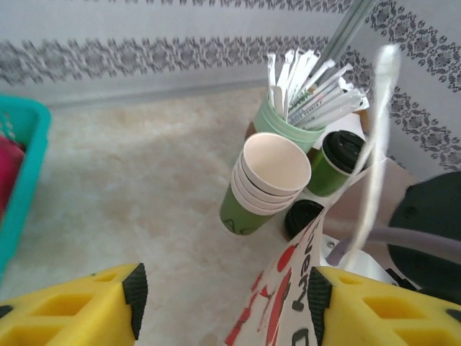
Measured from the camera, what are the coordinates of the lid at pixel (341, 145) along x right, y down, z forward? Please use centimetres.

(18.6, -4.7, 45.2)

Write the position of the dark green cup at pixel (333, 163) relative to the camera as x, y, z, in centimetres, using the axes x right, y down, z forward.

(17.2, -1.8, 44.9)

